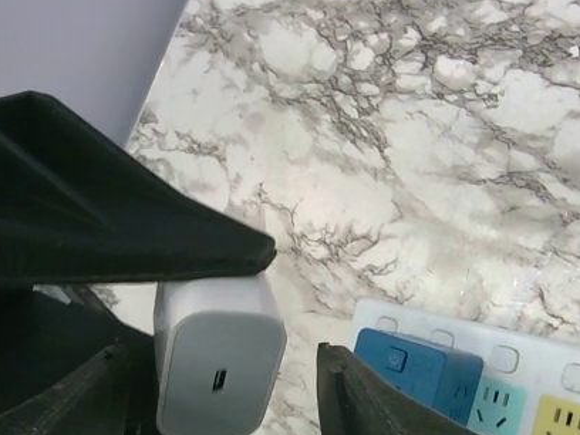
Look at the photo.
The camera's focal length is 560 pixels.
> If the gripper moved sideways into the white power strip, which side of the gripper, left or right, would lead into the contact, as the camera sees it?
Right
> If the image were rotated 180 degrees in its own plane, which side of the white power strip would the white charger plug be on, right or left?
Right
> Would a student be correct in claiming the camera is closer to the white power strip than to the white charger plug?
No
> Does the white power strip fail to be nearer the camera than the white charger plug?
Yes
> Which is safer from a crop that removes the bottom part of the photo, the white power strip or the white charger plug?
The white charger plug
